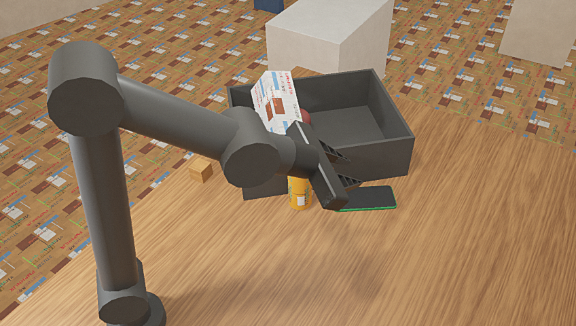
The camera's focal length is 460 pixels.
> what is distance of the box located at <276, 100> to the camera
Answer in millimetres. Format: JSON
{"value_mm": 1025}
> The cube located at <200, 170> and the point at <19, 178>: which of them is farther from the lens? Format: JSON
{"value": "point at <19, 178>"}
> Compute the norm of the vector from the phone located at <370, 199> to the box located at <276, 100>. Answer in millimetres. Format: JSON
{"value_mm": 310}
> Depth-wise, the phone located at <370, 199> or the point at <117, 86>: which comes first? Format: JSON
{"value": "point at <117, 86>"}
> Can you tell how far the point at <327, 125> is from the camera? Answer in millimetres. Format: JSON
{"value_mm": 1258}
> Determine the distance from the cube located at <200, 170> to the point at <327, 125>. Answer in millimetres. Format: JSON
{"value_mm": 378}
